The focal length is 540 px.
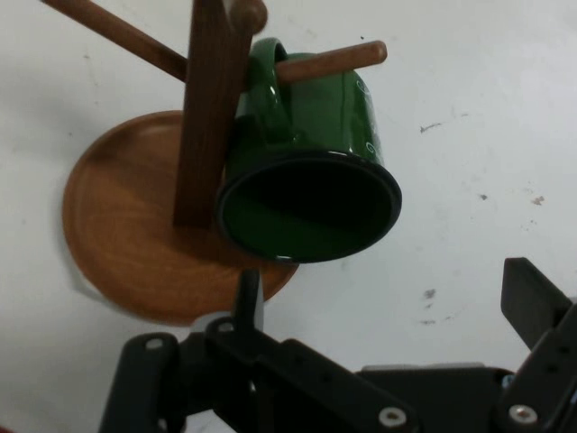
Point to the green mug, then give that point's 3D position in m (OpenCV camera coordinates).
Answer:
(307,171), at (0.011, -0.026, 0.321)

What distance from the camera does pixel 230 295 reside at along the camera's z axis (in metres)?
0.315

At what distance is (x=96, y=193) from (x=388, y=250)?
196 mm

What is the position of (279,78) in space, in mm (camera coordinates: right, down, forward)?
(-4, -57, 229)

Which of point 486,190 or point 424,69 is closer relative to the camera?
point 486,190

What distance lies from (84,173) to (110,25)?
5.34 inches

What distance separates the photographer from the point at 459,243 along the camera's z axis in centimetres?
40.0

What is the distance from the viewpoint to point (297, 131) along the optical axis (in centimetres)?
23.3

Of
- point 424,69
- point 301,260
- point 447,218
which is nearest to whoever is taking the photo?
point 301,260

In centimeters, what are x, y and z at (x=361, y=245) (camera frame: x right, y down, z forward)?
(3.8, 1.6, 29.0)

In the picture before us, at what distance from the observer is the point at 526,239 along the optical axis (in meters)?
0.417

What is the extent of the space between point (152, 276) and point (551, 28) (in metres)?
0.475

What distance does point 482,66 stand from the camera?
500mm

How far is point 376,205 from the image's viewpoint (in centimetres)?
27.6

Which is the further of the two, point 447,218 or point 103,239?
point 447,218

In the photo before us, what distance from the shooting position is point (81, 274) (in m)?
0.318

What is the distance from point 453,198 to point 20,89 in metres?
0.317

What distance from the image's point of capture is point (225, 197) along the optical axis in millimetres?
243
